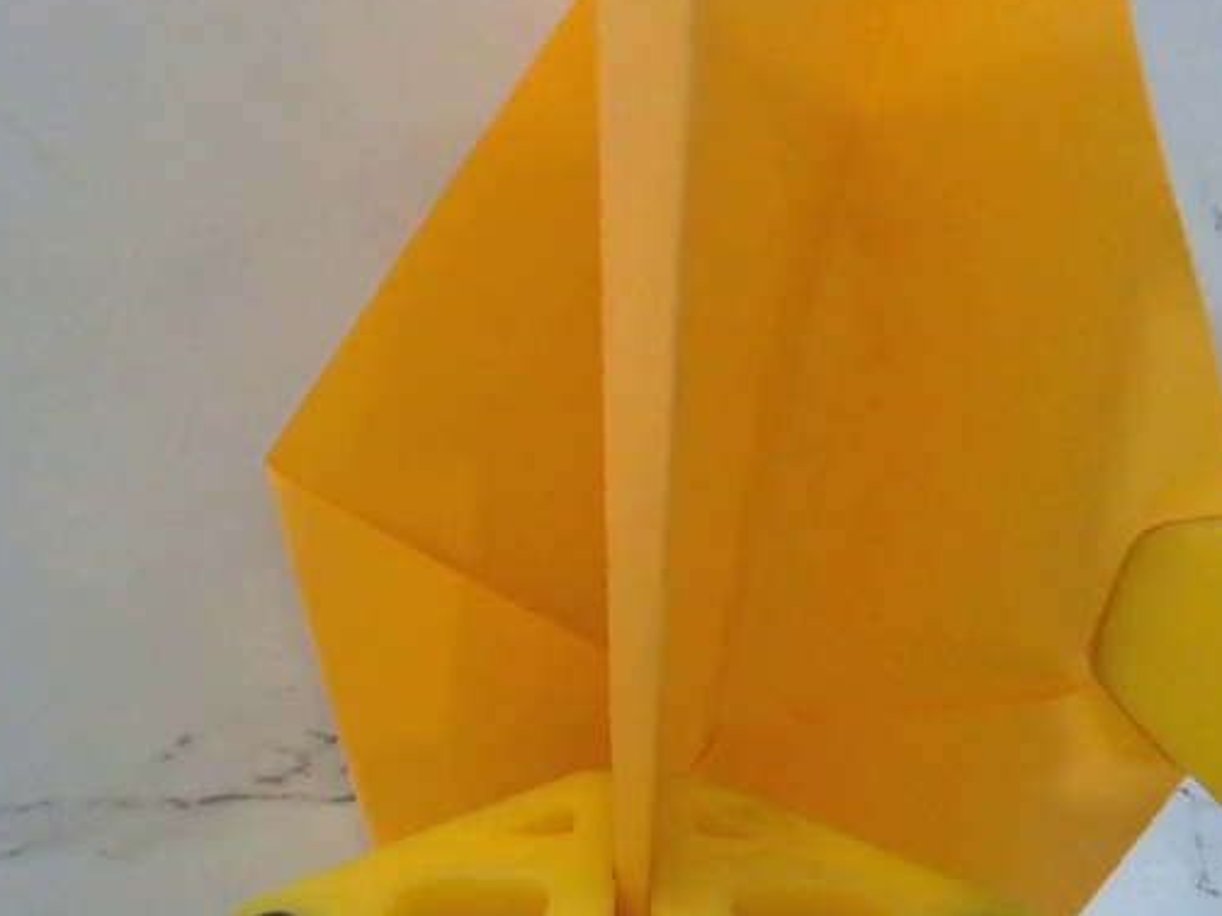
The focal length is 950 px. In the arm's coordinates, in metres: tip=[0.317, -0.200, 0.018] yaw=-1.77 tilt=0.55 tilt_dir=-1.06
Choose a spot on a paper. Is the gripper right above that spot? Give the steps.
Paper: pixel (926, 382)
Spot straight below the gripper: (607, 790)
Gap right in the image ~ 0.025 m
Gap up in the image ~ 0.045 m
Image right, in the arm's axes = (cos(yaw), sin(yaw)) = (cos(-1.77), sin(-1.77)) = (-0.198, -0.980)
Image up, in the arm's axes = (-sin(yaw), cos(yaw)) = (0.980, -0.198)
Move = gap right * image right + gap up * image up = 0.025 * (-0.198, -0.980) + 0.045 * (0.980, -0.198) = (0.039, -0.033) m
New position = tip + move = (0.317, -0.200) + (0.039, -0.033) = (0.356, -0.233) m
Length of the move = sqrt(0.039**2 + (-0.033)**2) = 0.051 m
Lined up (within 0.02 m)? 0.051 >= 0.02, so no
